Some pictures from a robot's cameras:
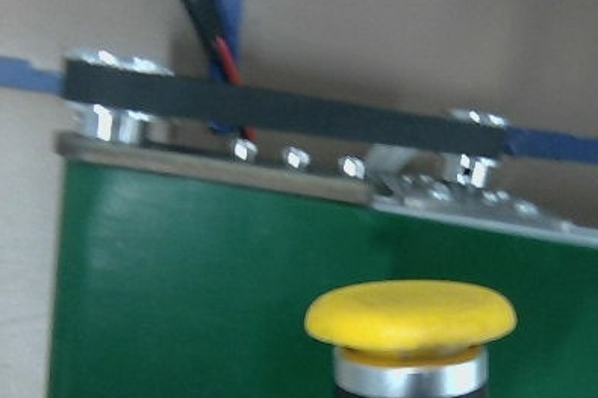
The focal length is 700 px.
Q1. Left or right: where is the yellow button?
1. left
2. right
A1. 2. right

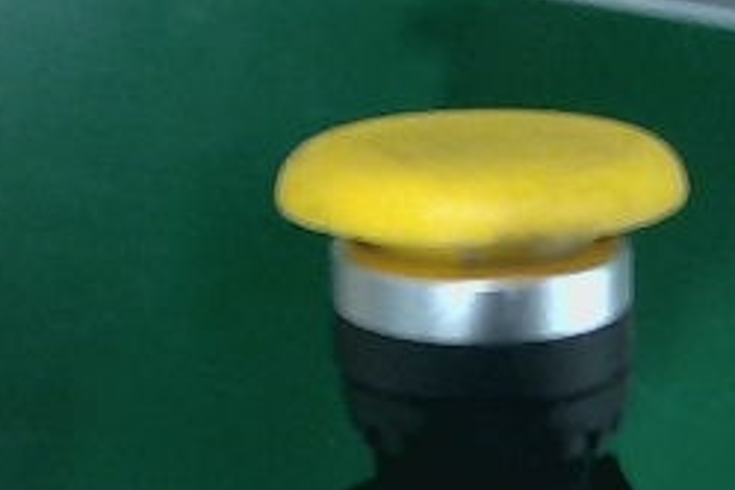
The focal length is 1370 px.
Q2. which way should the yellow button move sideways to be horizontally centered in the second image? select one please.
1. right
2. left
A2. 2. left

